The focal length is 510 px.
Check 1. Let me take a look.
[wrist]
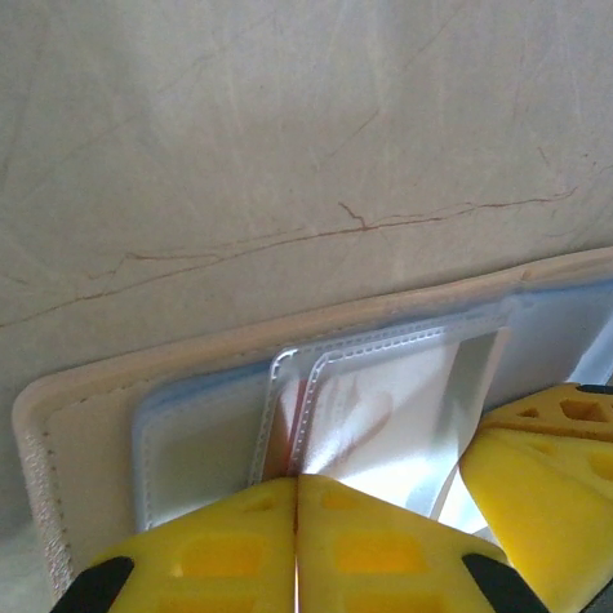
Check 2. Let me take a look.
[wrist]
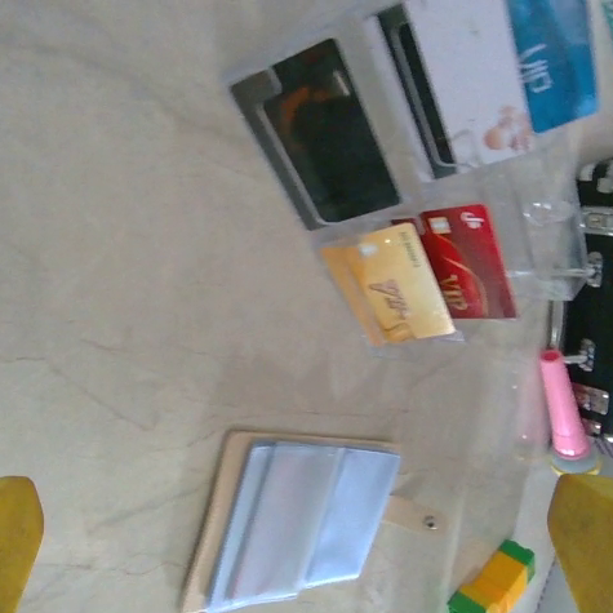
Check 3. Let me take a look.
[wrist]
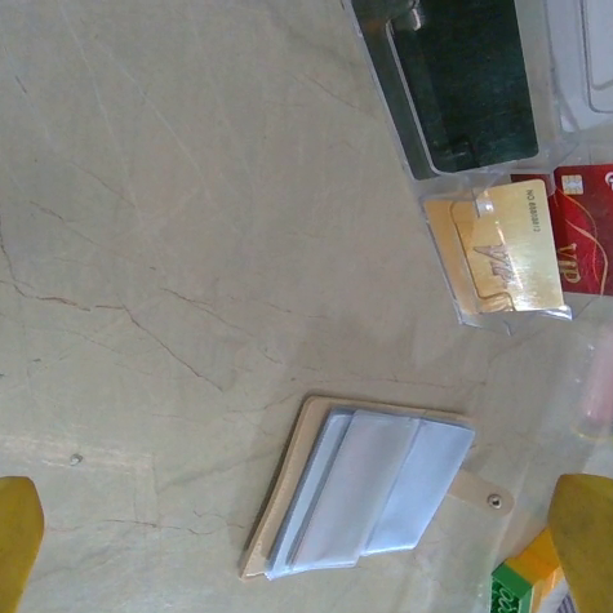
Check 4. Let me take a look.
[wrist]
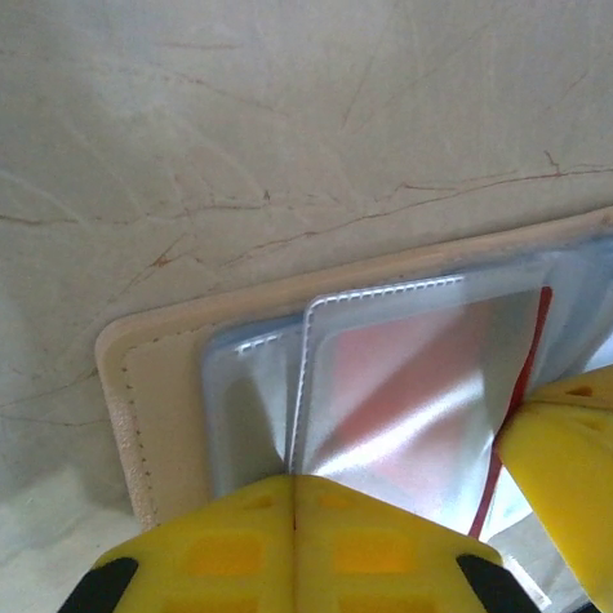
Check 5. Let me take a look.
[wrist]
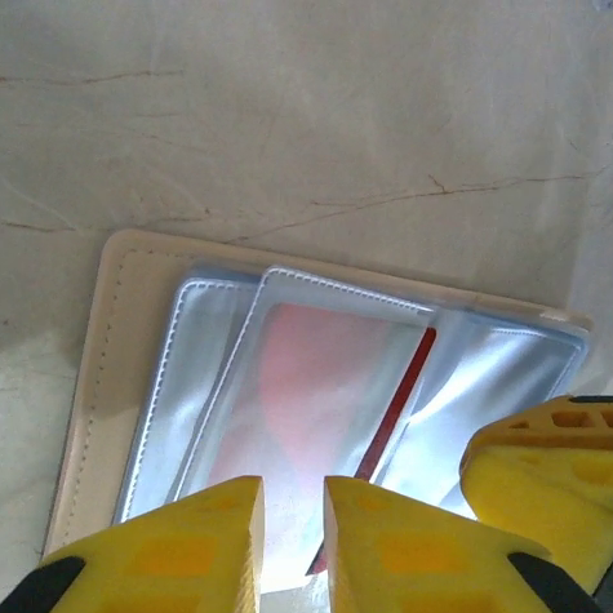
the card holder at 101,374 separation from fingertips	4.7 cm
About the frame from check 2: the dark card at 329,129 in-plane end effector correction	right: 1.8 cm / up: 4.5 cm
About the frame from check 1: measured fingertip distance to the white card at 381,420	2.6 cm
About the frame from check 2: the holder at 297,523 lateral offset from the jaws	right: 0.4 cm
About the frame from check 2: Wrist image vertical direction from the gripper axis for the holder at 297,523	down
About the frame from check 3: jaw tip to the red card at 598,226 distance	22.5 cm
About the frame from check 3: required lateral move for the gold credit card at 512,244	right
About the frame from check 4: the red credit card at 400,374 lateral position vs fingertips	right: 2.1 cm
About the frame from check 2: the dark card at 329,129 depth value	23.3 cm
